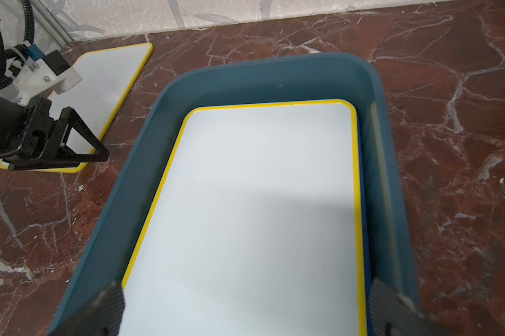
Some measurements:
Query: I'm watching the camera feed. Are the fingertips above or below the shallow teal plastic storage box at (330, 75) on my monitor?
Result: below
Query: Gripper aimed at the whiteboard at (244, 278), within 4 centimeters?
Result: no
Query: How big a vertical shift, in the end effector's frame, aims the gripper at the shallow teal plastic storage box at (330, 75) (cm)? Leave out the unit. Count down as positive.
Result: -3.2
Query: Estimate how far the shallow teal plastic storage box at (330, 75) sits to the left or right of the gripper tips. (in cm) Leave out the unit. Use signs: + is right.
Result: +9.2
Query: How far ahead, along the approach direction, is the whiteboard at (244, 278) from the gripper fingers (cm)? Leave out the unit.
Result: 8.9
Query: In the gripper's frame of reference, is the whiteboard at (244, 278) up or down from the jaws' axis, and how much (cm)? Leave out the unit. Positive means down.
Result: +10.3
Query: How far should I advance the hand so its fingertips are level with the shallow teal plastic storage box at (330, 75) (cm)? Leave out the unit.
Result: 22.7
